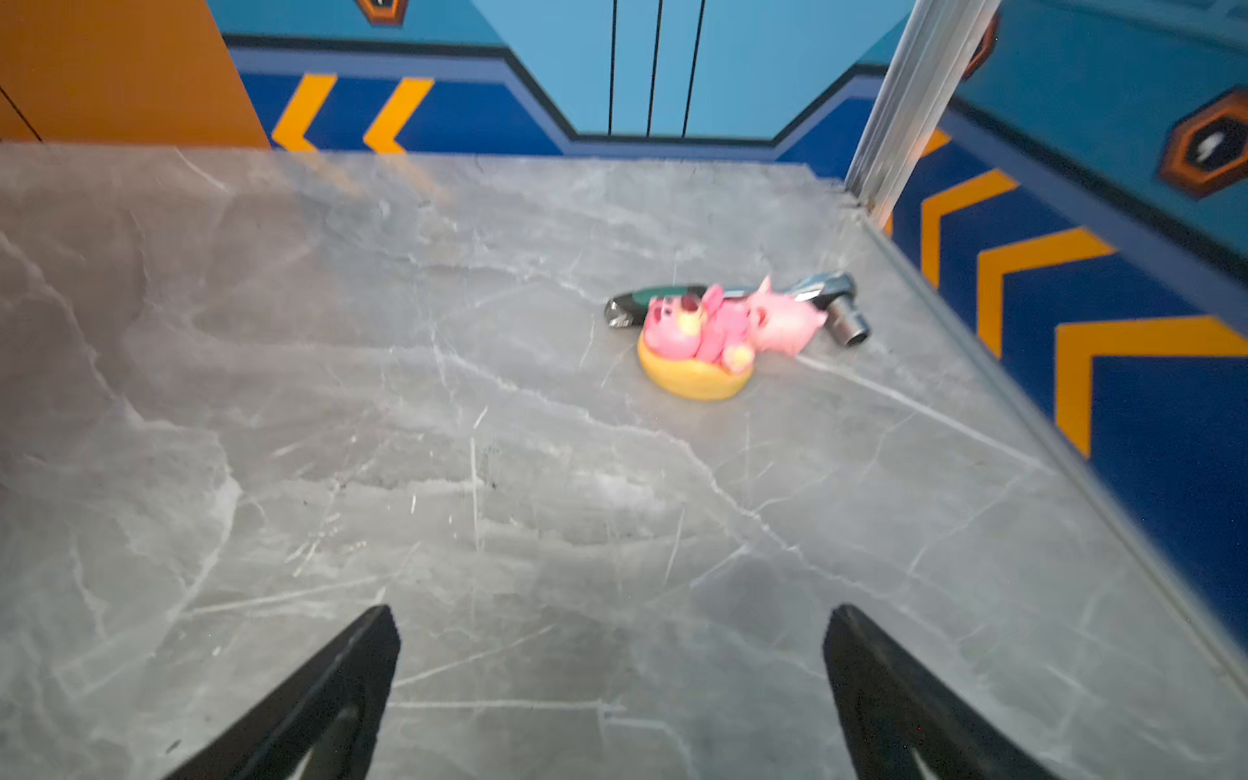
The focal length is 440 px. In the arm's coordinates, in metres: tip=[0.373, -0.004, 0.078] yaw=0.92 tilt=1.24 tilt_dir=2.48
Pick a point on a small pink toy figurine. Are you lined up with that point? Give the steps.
Small pink toy figurine: pixel (715, 330)
Going straight down, the gripper lands at: (595, 697)
Error right in the picture ≈ 0.055 m
Error up in the picture ≈ 0.135 m
Picture right, in the arm's axes = (cos(yaw), sin(yaw)) = (cos(0.92), sin(0.92)) = (0.606, 0.796)
Picture up, in the arm's axes = (-sin(yaw), cos(yaw)) = (-0.796, 0.606)
Move = error right × picture right + error up × picture up = 0.055 × (0.606, 0.796) + 0.135 × (-0.796, 0.606) = (-0.074, 0.126) m
Target = tip + move = (0.373, -0.004) + (-0.074, 0.126) = (0.299, 0.122) m
Distance to move = √((-0.074)² + 0.126²) = 0.146 m
Lined up (within 0.02 m)? 0.146 ≥ 0.02, so no
